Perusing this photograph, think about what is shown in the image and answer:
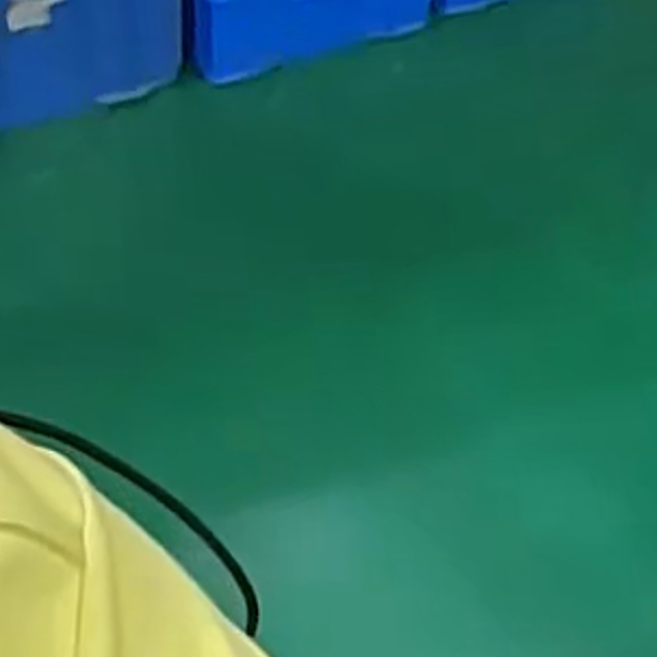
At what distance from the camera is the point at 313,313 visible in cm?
167.2

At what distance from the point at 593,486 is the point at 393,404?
268 mm

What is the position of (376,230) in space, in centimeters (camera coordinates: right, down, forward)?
(6.5, -13.4, 170.1)

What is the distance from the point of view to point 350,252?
67.07 inches

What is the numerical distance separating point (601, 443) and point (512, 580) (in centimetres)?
20.4

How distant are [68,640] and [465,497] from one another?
1400 mm

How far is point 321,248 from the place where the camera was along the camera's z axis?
171.2cm

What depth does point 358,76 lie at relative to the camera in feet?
5.851

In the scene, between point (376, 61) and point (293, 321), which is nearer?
point (293, 321)

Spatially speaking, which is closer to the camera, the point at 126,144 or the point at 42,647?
the point at 42,647

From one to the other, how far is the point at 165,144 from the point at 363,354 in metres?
0.399

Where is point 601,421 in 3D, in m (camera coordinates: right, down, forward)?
(0.339, 0.115, 1.590)

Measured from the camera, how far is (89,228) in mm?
1670

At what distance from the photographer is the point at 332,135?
5.756 ft

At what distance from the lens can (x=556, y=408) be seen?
5.261 feet

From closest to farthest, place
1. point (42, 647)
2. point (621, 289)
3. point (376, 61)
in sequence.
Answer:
point (42, 647)
point (621, 289)
point (376, 61)

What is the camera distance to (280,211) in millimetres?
1708

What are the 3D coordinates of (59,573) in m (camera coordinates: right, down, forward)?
(-0.047, 0.043, 0.218)

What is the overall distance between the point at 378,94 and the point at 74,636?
1604mm

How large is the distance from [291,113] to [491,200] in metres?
0.309

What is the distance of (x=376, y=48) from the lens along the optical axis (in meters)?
1.914

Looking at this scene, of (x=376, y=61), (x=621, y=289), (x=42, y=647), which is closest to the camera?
(x=42, y=647)
